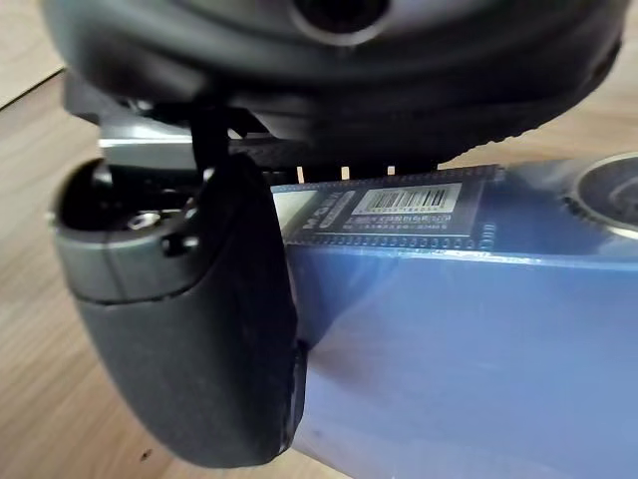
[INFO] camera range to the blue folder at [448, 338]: 3.0 inches
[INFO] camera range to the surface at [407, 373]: 3.6 inches
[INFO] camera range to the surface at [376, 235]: 3.0 inches
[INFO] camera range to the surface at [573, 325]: 2.5 inches
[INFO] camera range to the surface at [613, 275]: 2.2 inches
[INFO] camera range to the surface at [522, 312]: 2.6 inches
